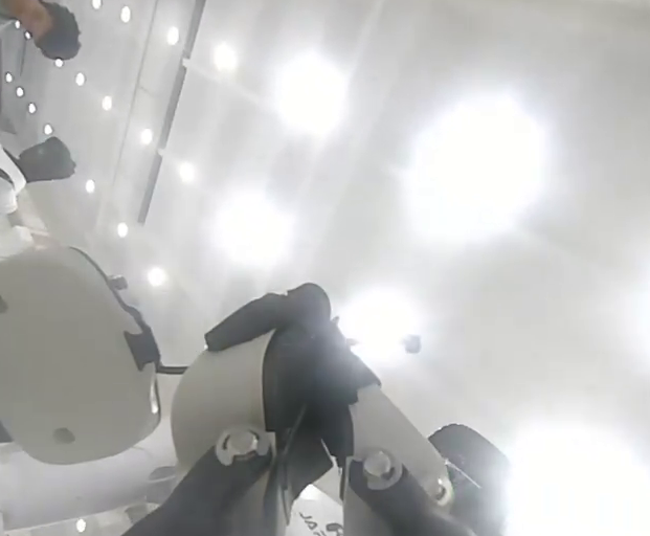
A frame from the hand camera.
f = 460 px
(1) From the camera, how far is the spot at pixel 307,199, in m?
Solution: 4.943 meters
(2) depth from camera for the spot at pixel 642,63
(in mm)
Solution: 3182 millimeters
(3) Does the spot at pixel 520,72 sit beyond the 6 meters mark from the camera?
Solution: No
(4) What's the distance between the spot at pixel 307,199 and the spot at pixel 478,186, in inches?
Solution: 70.4 inches
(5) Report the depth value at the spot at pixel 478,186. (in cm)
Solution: 380.5 centimeters
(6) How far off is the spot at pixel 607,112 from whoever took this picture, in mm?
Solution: 3279 millimeters
